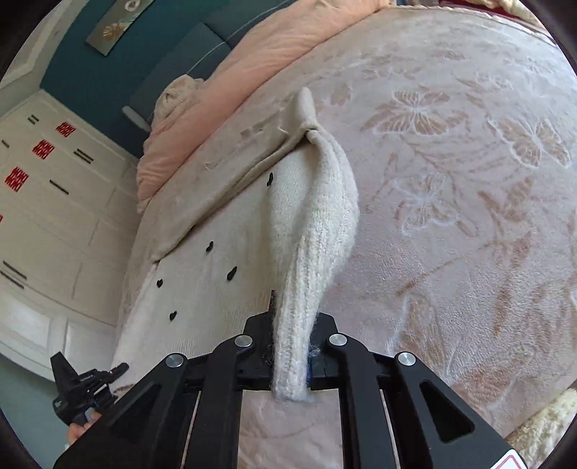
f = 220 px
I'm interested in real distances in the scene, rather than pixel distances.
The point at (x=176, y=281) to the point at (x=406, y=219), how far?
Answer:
383 millimetres
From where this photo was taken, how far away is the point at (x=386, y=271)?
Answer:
176 millimetres
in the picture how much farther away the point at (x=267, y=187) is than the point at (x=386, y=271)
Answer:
144 millimetres
